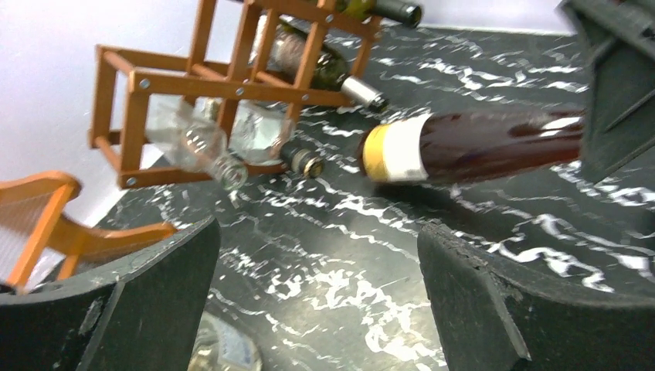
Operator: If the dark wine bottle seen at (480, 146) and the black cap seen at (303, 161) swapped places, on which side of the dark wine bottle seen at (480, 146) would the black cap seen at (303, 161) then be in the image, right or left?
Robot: right
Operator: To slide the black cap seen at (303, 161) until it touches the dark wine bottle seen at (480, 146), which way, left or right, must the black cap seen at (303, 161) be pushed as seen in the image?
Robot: right
